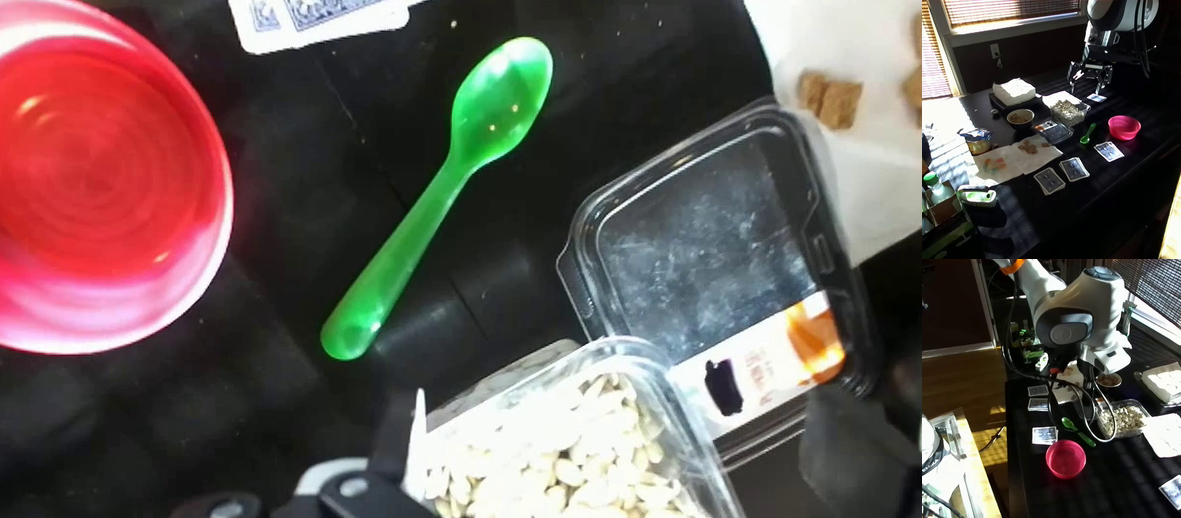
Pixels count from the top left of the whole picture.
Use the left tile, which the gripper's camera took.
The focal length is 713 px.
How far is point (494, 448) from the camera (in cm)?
31.9
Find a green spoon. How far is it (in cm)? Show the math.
Position in the image: (440, 193)
Edges: (351, 360), (534, 38)
Size in the image = √((534 - 351)² + (360 - 38)²) = 370 px
Physical size ≈ 16.1 cm
Depth = focal length · physical size / size in the image = 713 · 16.1 / 370 = 31.0 cm
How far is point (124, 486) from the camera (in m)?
0.33
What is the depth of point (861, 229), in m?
0.35
